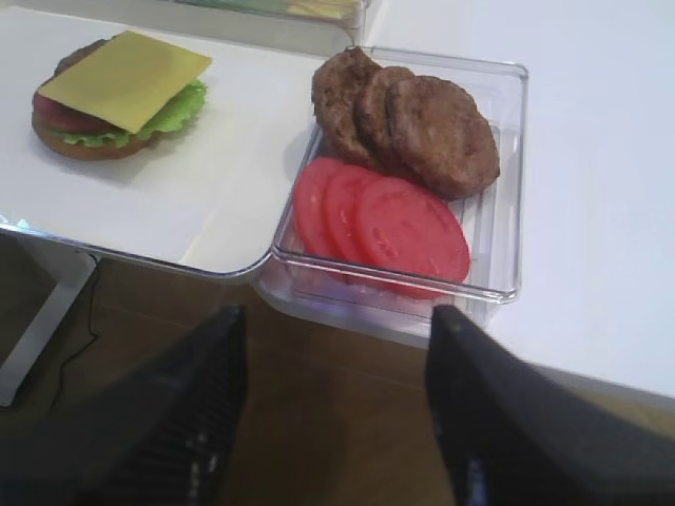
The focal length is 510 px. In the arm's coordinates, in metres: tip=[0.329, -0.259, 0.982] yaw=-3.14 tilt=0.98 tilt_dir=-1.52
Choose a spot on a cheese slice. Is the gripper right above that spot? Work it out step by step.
Cheese slice: at (128, 79)
Spot straight below the gripper: (358, 474)
Error right in the image ≈ -0.156 m
Error up in the image ≈ 0.248 m
Image right, in the arm's axes = (cos(yaw), sin(yaw)) = (cos(-3.14), sin(-3.14)) = (-1.000, -0.002)
Image up, in the arm's axes = (-sin(yaw), cos(yaw)) = (0.002, -1.000)
Move = error right × image right + error up × image up = -0.156 × (-1.000, -0.002) + 0.248 × (0.002, -1.000) = (0.156, -0.248) m
Goal = tip + move = (0.329, -0.259) + (0.156, -0.248) = (0.485, -0.507) m
Length of the move = √(0.156² + (-0.248)²) = 0.293 m
Lined up (within 0.02 m)? 0.293 ≥ 0.02, so no
